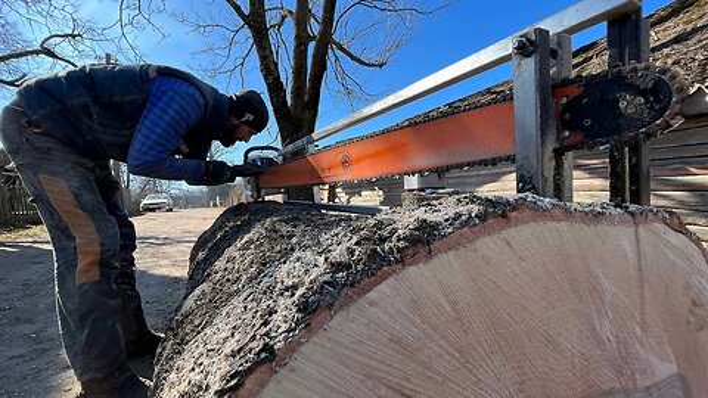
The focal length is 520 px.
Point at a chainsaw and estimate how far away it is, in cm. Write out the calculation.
Location: (494, 128)
Endpoints: (255, 179), (686, 90)
Size in the image = sqrt((686 - 255)^2 + (179 - 90)^2) = 440 px
Actual size ≈ 101.8 cm
Depth = focal length * actual size / size in the image = 520 * 101.8 / 440 = 120.3 cm
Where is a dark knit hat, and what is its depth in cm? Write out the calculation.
Location: (250, 109)
Endpoints: (232, 95), (267, 124)
Size in the image = sqrt((267 - 232)^2 + (124 - 95)^2) = 45 px
Actual size ≈ 19.2 cm
Depth = focal length * actual size / size in the image = 520 * 19.2 / 45 = 221.9 cm
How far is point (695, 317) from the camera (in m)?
1.060
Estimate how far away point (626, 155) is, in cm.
120.5
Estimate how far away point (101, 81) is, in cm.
179.0
